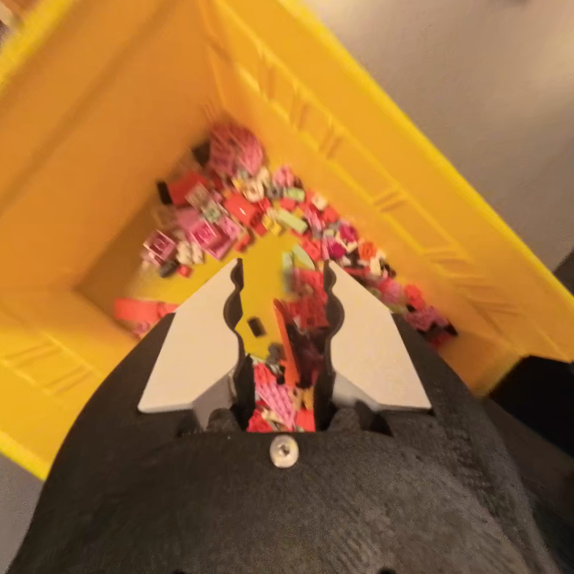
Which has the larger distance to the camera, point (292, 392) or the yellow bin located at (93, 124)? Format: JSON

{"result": "point (292, 392)"}

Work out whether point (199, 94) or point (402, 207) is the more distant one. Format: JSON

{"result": "point (199, 94)"}

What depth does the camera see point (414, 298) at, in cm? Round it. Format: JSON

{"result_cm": 20}

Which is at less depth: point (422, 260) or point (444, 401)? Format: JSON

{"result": "point (444, 401)"}

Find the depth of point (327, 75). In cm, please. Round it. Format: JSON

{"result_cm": 10}

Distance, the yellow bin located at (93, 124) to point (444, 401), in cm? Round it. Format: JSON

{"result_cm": 19}

